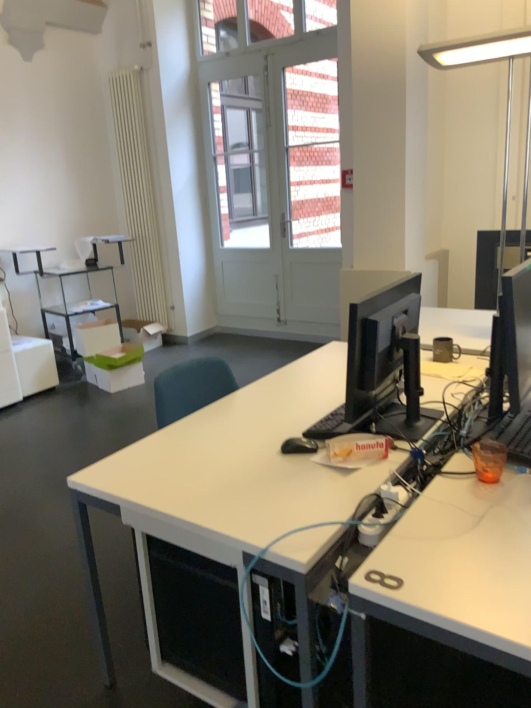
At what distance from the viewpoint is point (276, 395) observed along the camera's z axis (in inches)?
88.3

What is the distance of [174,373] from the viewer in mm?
2268

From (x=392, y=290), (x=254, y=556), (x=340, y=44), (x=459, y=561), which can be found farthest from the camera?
(x=340, y=44)

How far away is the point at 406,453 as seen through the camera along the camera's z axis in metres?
1.70

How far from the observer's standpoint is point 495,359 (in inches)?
87.2

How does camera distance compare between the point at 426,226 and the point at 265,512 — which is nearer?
the point at 265,512

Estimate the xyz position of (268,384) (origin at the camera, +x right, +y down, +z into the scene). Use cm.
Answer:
(2, 15, 237)

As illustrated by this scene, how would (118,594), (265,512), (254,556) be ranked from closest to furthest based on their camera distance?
(254,556) → (265,512) → (118,594)

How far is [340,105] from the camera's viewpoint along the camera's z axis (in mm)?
3475

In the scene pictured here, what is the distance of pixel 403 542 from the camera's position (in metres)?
1.29

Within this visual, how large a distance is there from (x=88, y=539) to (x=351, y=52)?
2919mm

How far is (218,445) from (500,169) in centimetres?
296

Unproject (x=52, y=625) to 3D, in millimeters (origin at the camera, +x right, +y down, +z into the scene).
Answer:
(-778, 1024, 2164)

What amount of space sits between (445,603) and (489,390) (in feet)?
3.98

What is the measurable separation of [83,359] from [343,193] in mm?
2535

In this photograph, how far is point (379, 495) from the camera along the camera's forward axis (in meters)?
1.51

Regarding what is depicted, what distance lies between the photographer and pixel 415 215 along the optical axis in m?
3.45

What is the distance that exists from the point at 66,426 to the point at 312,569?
124 inches

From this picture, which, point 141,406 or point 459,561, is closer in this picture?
point 459,561

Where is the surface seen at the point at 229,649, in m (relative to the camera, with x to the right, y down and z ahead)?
(-0.09, 0.78, 1.52)

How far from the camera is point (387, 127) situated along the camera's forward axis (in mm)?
3414

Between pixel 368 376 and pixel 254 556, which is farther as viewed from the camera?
pixel 368 376

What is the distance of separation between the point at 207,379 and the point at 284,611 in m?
1.03
